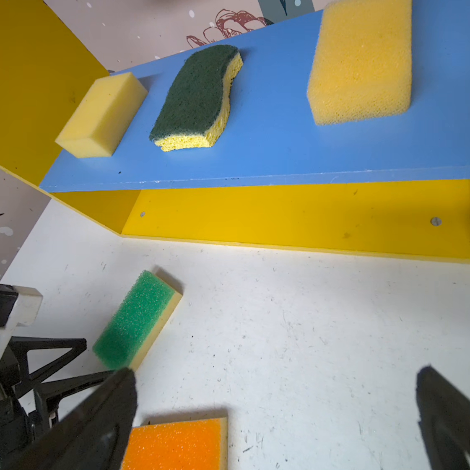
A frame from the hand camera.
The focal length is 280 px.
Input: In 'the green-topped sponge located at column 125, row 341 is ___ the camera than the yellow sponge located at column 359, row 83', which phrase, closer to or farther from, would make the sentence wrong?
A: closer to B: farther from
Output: A
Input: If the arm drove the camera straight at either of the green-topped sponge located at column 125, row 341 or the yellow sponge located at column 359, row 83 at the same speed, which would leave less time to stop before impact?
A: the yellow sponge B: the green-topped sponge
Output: A
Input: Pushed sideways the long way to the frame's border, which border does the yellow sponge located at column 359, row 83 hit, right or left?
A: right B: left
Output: B
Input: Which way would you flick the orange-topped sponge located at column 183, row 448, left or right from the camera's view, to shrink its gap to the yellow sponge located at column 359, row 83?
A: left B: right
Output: B
